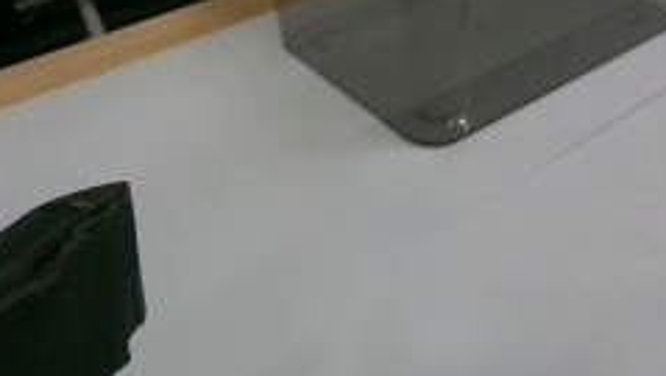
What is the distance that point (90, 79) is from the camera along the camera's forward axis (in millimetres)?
405

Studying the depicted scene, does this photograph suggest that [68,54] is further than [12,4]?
No

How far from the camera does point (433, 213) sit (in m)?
0.280

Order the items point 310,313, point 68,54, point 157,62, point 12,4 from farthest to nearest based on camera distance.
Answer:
1. point 12,4
2. point 68,54
3. point 157,62
4. point 310,313

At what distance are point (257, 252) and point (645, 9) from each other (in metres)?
0.267

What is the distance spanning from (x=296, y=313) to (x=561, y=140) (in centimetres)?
16.5

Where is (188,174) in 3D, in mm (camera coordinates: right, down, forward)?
(-75, -7, 322)

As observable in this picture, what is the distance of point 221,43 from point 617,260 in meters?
0.294

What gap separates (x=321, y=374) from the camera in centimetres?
22.6

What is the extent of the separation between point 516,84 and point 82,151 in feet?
0.790

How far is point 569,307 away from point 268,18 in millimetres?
302

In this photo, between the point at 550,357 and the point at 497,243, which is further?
the point at 497,243

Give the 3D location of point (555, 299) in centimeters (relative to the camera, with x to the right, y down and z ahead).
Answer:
(9.0, 4.5, 23.7)

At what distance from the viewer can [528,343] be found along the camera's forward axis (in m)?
0.224

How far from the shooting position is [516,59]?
0.305m

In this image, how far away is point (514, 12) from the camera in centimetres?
28.4

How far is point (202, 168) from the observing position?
0.323 meters

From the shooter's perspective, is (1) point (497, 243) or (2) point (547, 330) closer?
(2) point (547, 330)

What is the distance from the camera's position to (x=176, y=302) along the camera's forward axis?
0.259 meters

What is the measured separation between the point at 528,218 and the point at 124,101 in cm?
25.1

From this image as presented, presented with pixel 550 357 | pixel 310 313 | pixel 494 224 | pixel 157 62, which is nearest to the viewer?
pixel 550 357

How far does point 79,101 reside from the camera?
0.385 metres

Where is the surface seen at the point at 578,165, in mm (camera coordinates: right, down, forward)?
(122, -11, 292)
